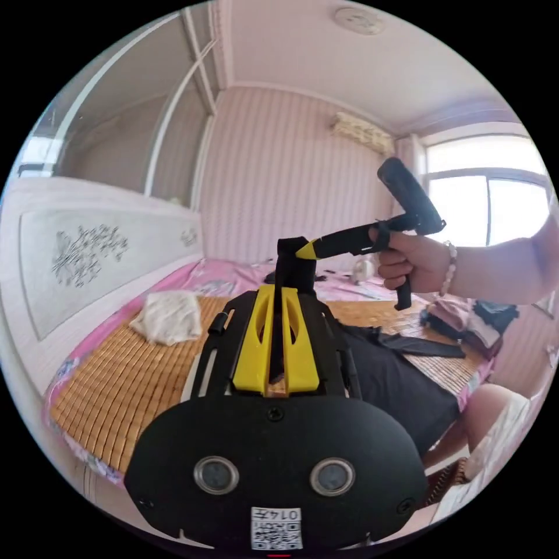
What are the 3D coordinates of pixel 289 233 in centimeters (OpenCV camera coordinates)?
(12.2, -79.6, 245.2)

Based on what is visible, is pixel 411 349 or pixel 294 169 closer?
pixel 411 349

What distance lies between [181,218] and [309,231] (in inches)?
72.25

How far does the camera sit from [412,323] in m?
1.01

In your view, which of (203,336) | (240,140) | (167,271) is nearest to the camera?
(203,336)

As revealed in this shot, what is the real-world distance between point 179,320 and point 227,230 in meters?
1.90

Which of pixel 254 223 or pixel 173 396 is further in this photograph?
pixel 254 223

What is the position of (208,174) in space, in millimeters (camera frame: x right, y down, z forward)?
(-1093, -1653, 1985)

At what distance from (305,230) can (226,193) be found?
1334mm

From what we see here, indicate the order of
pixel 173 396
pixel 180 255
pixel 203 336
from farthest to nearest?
pixel 180 255 → pixel 203 336 → pixel 173 396

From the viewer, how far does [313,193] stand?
92.12 inches

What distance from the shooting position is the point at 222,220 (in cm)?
222.7

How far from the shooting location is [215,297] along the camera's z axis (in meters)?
1.09

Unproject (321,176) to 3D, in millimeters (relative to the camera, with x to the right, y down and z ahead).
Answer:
(647, -1752, 2279)

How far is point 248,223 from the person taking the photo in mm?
2310

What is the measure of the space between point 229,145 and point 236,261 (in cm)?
184.3

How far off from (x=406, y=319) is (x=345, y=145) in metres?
2.93

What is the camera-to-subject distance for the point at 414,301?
5.099 feet

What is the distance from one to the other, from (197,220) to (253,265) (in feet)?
3.36

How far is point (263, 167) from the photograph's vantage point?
2.10 m

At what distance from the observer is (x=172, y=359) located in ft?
1.64

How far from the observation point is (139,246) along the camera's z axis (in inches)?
33.23

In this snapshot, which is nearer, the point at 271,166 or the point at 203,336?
the point at 203,336
